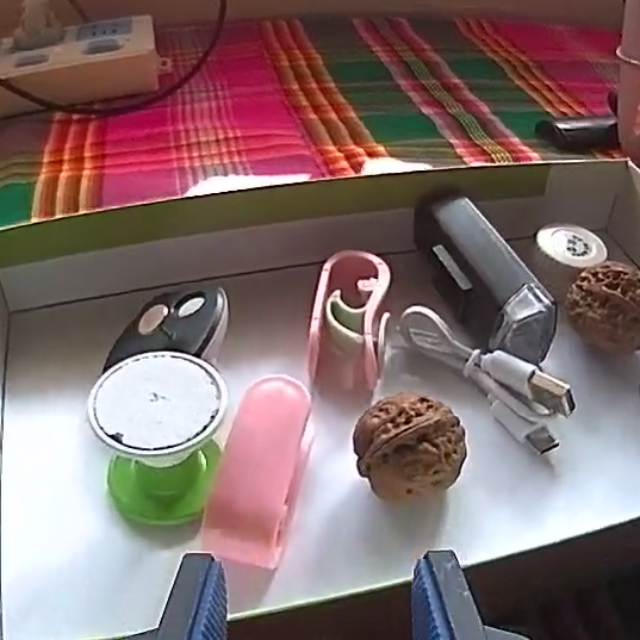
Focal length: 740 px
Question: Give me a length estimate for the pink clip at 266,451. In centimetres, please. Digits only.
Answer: 4.8

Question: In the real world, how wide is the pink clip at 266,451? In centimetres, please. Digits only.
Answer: 1.9

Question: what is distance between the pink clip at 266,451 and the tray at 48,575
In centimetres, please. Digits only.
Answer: 6.5

